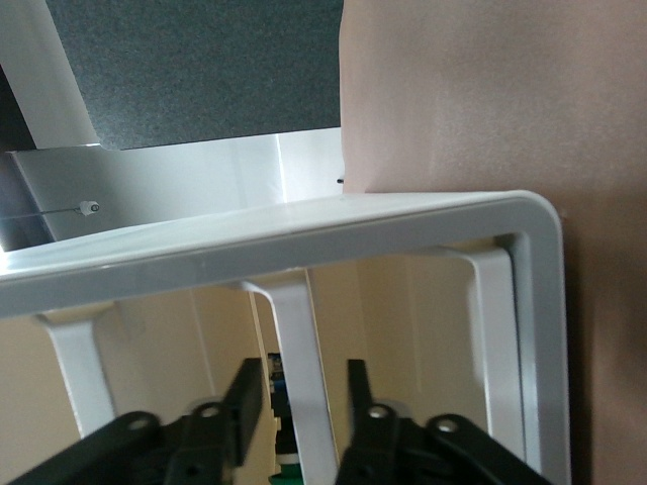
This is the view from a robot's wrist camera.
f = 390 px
Work out how far the spot at (518, 383) is from the camera's viewpoint.
A: 7.8 cm B: 23.2 cm C: 40.1 cm D: 13.4 cm
Answer: D
How far is the spot at (40, 430) from where the picture was taken?
A: 17.9 cm B: 30.9 cm
Answer: A
If I'm looking through this camera, how far away is the spot at (590, 15)?
A: 11.2 cm B: 23.9 cm
Answer: A
Quick one: depth of the spot at (584, 43)?
A: 11.5 cm B: 6.3 cm
Answer: A
Could you estimate how far the spot at (449, 183) is from the camera?
A: 10.4 cm B: 22.1 cm
Answer: B
